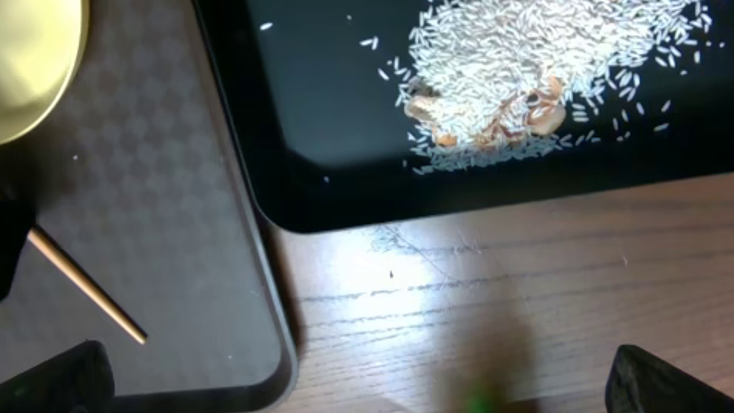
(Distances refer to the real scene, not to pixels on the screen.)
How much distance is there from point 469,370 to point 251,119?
0.211 meters

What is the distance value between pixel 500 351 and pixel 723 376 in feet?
0.441

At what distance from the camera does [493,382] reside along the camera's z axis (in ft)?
1.092

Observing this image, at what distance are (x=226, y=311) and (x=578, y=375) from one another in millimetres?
231

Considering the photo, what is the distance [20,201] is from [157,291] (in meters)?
0.104

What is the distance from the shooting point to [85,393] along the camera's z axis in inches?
3.47

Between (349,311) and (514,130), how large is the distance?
0.152 meters

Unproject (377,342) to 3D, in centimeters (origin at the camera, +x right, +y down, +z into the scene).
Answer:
(0.6, 8.9, 33.1)

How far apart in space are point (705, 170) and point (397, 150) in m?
0.147

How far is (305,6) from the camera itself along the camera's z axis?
255mm

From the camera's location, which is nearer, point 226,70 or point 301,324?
point 226,70

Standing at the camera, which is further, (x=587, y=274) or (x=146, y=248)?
(x=146, y=248)

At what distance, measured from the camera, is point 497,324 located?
0.316m

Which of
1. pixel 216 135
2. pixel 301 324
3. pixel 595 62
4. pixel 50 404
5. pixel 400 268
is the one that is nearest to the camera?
pixel 50 404

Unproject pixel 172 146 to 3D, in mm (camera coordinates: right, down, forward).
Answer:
(-115, -36, 292)

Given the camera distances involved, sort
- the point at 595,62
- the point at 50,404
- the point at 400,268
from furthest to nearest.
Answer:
1. the point at 400,268
2. the point at 595,62
3. the point at 50,404

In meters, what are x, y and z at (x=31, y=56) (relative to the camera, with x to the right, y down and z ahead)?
(-0.193, -0.086, 0.280)

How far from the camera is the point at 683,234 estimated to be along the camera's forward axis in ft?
0.922

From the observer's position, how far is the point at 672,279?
0.957 ft

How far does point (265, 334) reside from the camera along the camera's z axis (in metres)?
0.335

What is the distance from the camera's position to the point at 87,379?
0.291ft

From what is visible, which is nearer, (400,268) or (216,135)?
(216,135)

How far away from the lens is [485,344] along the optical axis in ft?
1.058
